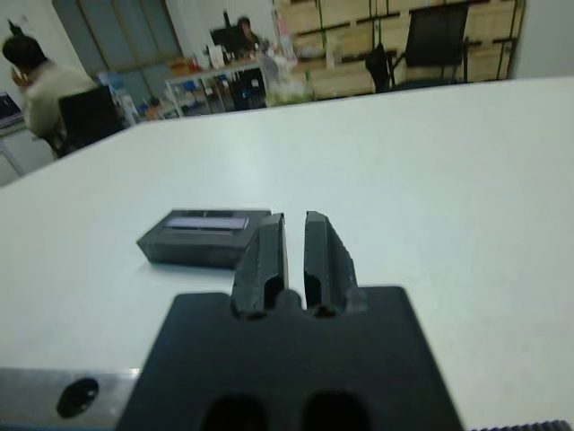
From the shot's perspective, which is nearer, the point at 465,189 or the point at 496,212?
the point at 496,212

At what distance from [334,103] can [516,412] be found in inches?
25.11

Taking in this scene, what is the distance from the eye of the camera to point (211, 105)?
391.9 cm

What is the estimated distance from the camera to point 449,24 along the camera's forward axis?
1.68 m

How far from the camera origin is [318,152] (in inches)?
15.74

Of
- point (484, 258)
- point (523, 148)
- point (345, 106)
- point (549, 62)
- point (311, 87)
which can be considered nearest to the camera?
point (484, 258)

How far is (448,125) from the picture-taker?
39.2 centimetres

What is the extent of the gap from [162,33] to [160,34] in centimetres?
4.5

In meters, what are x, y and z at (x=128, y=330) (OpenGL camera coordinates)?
(-0.118, -0.070, -0.186)

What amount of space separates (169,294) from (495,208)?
0.28 m

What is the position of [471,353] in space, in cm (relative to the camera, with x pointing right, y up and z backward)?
(8.9, -6.3, -13.5)

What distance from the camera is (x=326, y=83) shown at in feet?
7.46

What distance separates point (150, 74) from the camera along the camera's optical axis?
13.258ft

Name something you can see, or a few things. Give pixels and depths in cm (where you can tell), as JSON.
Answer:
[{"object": "lid", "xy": [208, 222], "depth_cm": 24.3}, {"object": "seated person", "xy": [40, 84]}]

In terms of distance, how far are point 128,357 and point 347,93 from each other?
250.3 centimetres

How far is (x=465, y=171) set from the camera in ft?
0.91

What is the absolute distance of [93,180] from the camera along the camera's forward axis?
491mm

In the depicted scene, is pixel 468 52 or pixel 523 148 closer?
pixel 523 148
